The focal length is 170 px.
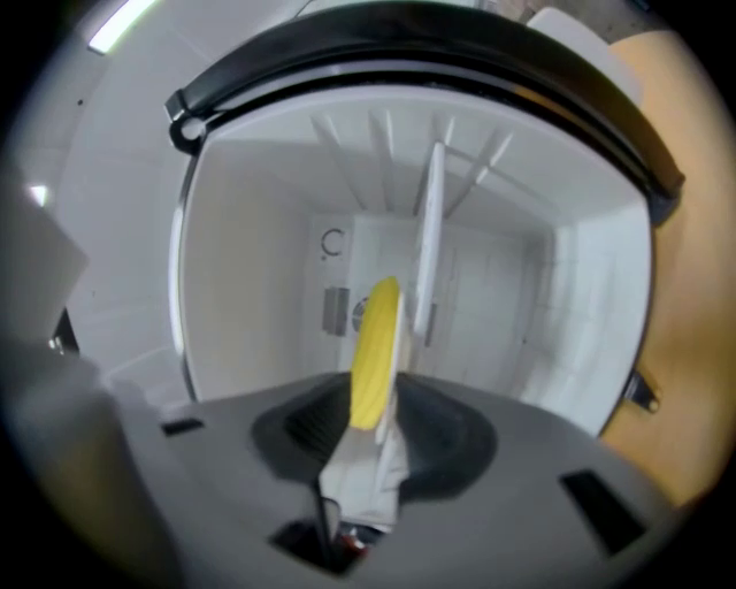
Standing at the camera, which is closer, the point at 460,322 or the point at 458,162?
the point at 458,162

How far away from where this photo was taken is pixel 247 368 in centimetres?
17.3

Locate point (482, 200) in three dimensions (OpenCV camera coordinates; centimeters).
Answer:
(11.9, -9.6, 15.4)

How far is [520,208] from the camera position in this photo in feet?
0.471

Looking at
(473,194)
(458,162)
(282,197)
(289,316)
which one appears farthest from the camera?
(289,316)

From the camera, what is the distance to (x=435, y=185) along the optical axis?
98 millimetres

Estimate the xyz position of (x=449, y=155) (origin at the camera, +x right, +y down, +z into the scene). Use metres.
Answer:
(0.057, -0.098, 0.101)

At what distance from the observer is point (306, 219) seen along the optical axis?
26.0 centimetres

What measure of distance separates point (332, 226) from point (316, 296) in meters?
0.123

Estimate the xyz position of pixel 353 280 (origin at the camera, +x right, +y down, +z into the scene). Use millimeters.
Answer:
(-28, -17, 281)

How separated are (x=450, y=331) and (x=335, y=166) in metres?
0.272

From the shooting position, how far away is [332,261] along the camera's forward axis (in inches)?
11.16

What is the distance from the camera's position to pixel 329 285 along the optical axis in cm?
28.9

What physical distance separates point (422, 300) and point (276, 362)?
9.10 inches

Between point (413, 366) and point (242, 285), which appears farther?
point (242, 285)

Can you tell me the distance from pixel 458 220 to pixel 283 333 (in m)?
0.307

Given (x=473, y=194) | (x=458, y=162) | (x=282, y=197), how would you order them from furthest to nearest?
1. (x=282, y=197)
2. (x=473, y=194)
3. (x=458, y=162)

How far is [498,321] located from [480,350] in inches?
2.26

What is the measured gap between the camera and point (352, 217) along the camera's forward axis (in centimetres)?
27.0

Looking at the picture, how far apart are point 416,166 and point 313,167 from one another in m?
0.092

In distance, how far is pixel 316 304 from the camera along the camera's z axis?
11.59 inches

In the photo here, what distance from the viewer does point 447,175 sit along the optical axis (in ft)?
0.414

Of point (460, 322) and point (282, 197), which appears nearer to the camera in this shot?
point (282, 197)
